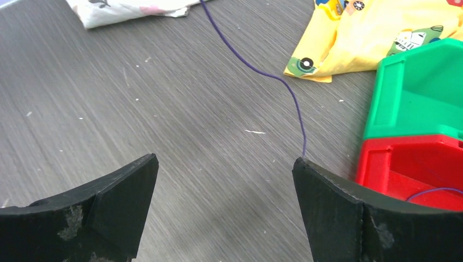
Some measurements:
### Splitting the image down the middle, would the right piece hold less or more of the soft yellow printed cloth at (362,30) than the left piece?
More

### Sliding the camera sideways to get the red plastic bin at (409,165) out of the shot quickest, which way should it move, left or right?
Left

